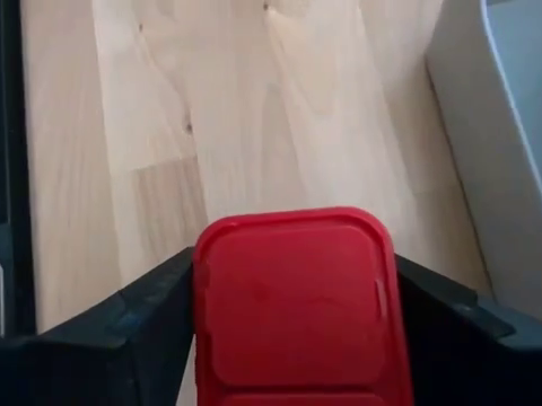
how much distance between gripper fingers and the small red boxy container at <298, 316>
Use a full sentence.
The separation between the fingertips and the small red boxy container at <298, 316> measures 30 millimetres.
